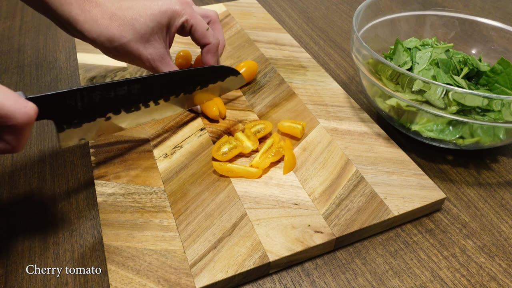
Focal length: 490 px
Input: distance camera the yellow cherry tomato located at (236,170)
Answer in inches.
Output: The camera is 15.6in from the yellow cherry tomato located at (236,170).
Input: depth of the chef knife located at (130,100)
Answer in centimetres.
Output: 40.0cm or so.
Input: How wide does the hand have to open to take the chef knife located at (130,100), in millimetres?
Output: About 39mm, judging by the image.
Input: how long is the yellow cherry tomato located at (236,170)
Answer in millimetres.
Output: Probably 41mm.
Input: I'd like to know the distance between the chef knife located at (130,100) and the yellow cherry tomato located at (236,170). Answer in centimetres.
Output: It comes to 10.4cm.
